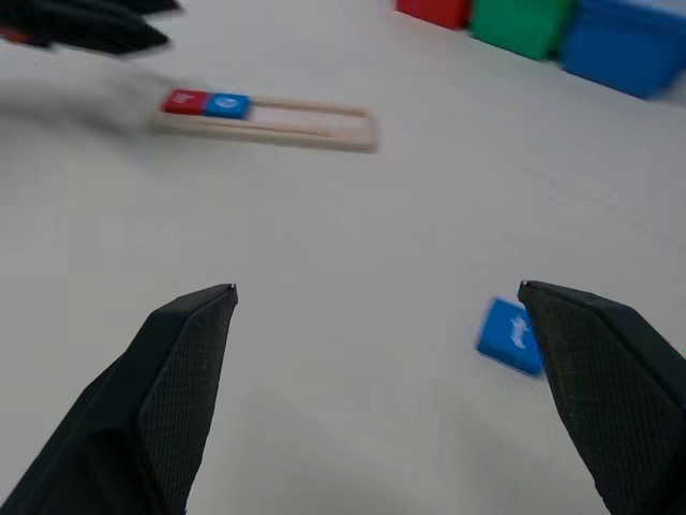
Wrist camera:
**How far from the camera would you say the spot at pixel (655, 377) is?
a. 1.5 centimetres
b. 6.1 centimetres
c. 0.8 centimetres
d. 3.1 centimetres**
b.

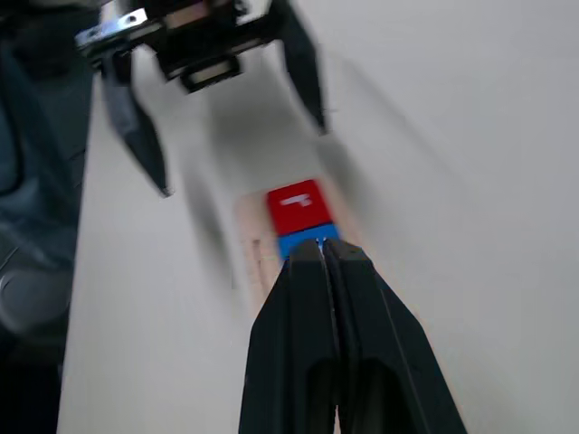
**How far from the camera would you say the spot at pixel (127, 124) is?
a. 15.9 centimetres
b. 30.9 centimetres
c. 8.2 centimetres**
a.

